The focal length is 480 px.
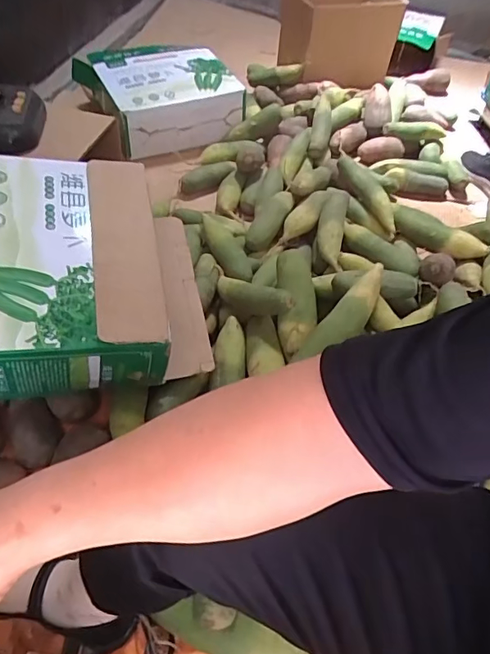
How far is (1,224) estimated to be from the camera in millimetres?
680

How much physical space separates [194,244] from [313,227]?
10.46 inches

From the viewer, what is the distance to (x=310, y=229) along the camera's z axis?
1.05 metres

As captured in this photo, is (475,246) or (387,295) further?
(475,246)

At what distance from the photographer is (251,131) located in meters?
1.34

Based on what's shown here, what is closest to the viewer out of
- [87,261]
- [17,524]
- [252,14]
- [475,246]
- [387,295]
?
[17,524]

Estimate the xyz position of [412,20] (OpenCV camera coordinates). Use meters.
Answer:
(0.637, -1.164, 1.816)

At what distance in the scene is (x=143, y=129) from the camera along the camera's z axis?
4.209 feet

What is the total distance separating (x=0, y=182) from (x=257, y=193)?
62.2cm

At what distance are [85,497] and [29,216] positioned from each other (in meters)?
0.57

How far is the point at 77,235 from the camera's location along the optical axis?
0.70 meters

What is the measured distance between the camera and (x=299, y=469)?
241 mm

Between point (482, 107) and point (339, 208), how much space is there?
1.06 m

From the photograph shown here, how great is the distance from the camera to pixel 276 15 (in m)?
2.30

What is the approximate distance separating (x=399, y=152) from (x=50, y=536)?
142.1 cm

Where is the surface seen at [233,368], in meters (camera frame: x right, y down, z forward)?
(-0.020, 0.068, 0.791)

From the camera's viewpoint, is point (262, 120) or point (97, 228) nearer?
point (97, 228)

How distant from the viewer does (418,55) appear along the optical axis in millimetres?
1755

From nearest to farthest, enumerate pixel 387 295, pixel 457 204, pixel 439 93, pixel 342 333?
1. pixel 342 333
2. pixel 387 295
3. pixel 457 204
4. pixel 439 93

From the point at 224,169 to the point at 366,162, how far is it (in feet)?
1.43

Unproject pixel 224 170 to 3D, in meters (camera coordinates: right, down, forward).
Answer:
(-0.053, -0.415, 1.271)

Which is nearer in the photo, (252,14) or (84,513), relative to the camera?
(84,513)

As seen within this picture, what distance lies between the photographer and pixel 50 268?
671 mm
